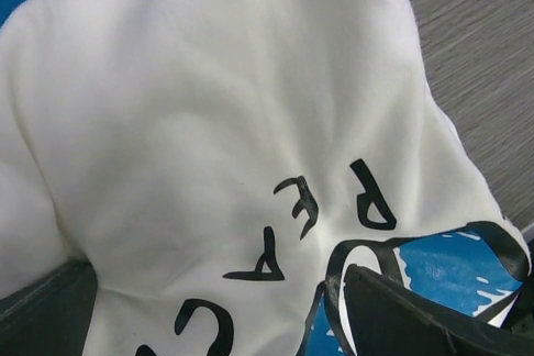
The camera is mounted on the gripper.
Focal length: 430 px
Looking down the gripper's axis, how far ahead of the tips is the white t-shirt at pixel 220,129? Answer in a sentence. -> Measured along the approach axis, the fingertips are short of the white t-shirt at pixel 220,129 by 0.02 m.
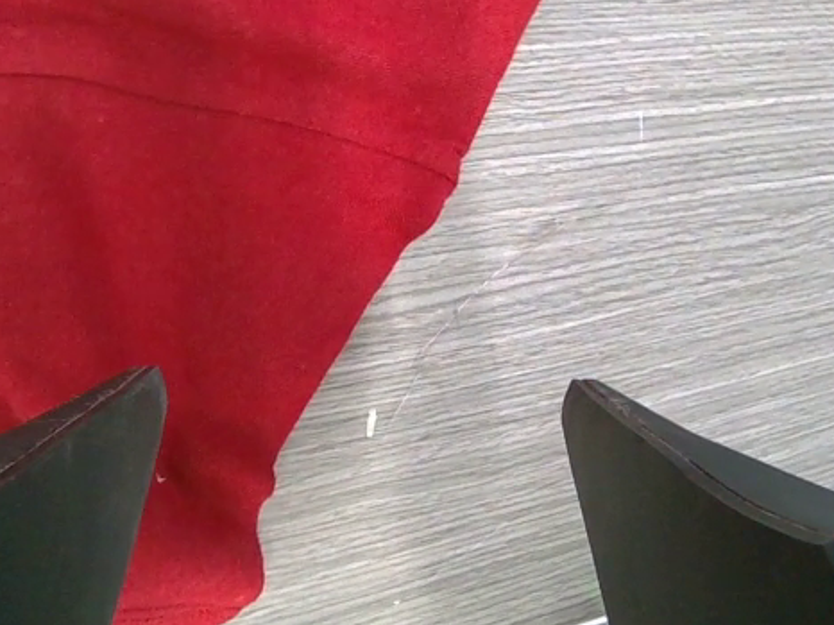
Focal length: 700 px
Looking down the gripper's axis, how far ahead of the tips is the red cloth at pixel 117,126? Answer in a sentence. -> Measured along the approach axis, the fingertips are short of the red cloth at pixel 117,126 by 0.06 m.
